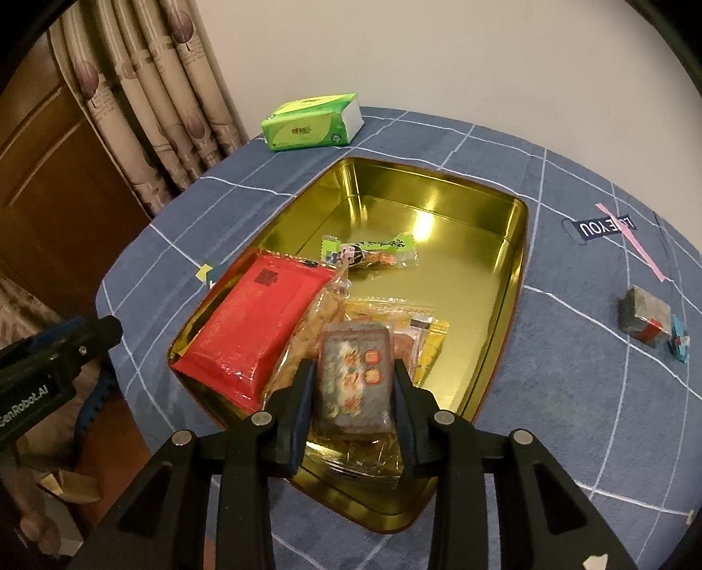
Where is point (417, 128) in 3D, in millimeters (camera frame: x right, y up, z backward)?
(106, 267, -357)

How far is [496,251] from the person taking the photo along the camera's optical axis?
0.207 m

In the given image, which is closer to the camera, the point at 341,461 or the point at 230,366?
the point at 341,461

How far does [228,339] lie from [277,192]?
0.731 feet

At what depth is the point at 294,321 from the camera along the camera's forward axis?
156mm

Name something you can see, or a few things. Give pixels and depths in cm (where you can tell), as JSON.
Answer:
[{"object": "clear-wrapped brown snack pack", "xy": [356, 377]}, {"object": "gold tin tray", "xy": [505, 281]}, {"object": "yellow-edged packet", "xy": [426, 334], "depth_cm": 15.7}, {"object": "green tissue pack", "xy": [307, 123], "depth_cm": 32.5}, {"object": "small green-ended candy packet", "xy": [373, 252], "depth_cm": 21.0}, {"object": "red snack pack", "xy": [259, 325], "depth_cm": 15.0}]

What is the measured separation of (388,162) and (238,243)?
0.561ft

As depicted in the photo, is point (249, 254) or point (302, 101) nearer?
point (249, 254)

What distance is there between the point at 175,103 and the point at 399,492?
0.968 m

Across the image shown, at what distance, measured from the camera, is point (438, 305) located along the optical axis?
0.190 m

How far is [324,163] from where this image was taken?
32.5 centimetres

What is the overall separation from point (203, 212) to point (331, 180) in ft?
0.678

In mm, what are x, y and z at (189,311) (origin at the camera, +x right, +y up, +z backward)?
(-152, -14, -224)

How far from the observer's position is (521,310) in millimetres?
176

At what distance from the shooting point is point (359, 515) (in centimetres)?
9.4

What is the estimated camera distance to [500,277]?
19.3 centimetres

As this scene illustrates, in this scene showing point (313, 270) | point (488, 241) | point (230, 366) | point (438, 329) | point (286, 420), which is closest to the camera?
point (286, 420)

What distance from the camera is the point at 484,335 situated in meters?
0.171
